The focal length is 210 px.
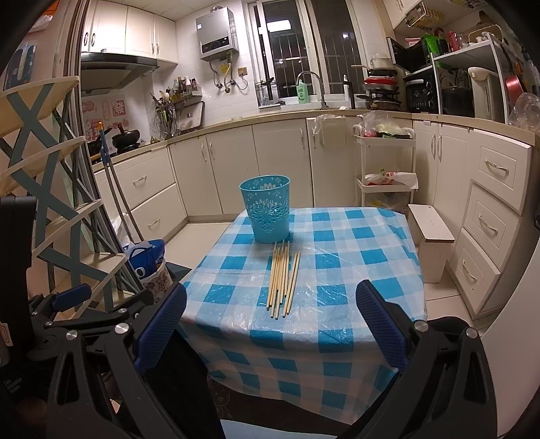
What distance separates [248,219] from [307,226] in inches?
8.19

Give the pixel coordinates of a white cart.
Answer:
(387, 166)

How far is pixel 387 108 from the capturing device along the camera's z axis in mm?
1070

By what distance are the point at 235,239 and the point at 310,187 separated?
0.975m

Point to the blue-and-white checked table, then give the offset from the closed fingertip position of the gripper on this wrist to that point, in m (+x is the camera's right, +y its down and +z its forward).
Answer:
(338, 257), offset (0.156, 0.037, 0.343)

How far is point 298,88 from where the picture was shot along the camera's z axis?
62.67 inches

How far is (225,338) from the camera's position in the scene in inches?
13.46

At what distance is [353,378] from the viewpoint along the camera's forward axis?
0.973ft

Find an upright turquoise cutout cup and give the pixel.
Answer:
(268,209)

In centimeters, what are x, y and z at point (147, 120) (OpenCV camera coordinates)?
(-137.3, -117.5, 177.6)

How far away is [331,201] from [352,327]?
4.057 feet

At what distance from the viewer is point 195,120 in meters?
1.769

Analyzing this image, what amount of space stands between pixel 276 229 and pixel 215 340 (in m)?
0.316

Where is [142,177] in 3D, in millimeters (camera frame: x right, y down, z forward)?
(-921, -347, 1242)

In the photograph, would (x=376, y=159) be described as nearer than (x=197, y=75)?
Yes

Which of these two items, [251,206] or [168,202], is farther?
[168,202]

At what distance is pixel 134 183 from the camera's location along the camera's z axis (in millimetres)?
1174

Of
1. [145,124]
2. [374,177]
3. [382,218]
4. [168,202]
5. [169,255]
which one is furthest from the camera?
[145,124]

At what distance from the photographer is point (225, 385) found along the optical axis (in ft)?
1.565

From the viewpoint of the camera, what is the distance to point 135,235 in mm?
1041
